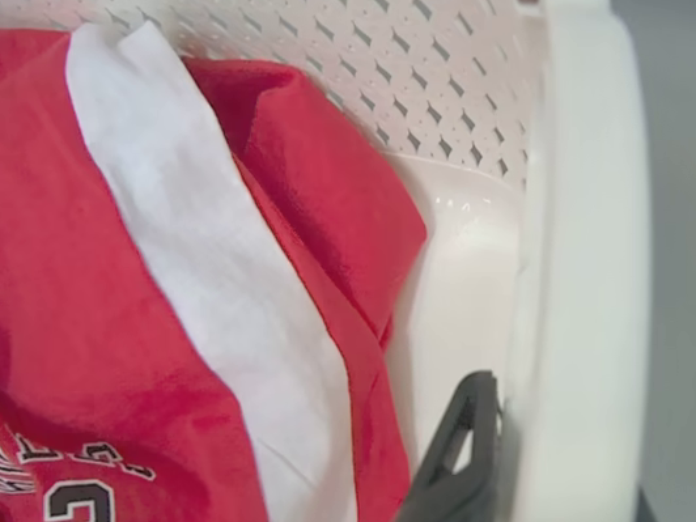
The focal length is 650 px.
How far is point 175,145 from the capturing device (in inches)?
7.34

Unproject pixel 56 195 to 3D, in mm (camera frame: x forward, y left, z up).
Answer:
(195, 77, 18)

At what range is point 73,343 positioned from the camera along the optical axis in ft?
0.634

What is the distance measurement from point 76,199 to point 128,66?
39 millimetres

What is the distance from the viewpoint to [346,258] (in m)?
0.196

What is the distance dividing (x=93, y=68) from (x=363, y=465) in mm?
130

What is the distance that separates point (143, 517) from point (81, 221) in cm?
8.1

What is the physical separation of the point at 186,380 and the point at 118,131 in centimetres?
6.8

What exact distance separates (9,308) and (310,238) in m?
0.083

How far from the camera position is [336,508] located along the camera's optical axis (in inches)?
7.16

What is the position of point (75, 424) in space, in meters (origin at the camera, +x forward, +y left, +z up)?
(0.195, 0.073, -0.045)

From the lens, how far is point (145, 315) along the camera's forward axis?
18.6cm

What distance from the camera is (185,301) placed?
0.595 ft

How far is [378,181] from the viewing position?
0.198 meters

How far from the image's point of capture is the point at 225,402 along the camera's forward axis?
0.182 meters

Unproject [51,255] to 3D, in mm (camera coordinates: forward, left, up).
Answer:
(196, 79, 1)

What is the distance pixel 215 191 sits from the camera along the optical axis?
18.7 cm

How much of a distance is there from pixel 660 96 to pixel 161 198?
35.5cm
